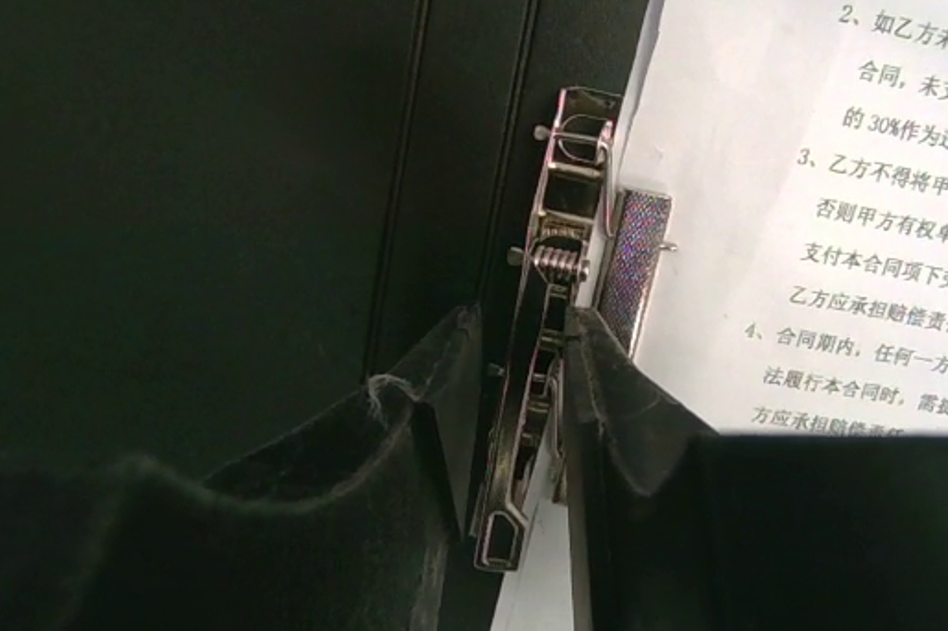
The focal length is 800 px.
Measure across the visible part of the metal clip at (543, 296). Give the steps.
True span ~ 10.1 cm
Edges: (482, 567), (590, 92)
Span in the image = sqrt((590 - 482)**2 + (567 - 92)**2) = 487 px
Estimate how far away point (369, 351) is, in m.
0.161
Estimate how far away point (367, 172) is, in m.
0.152
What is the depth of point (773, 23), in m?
0.144
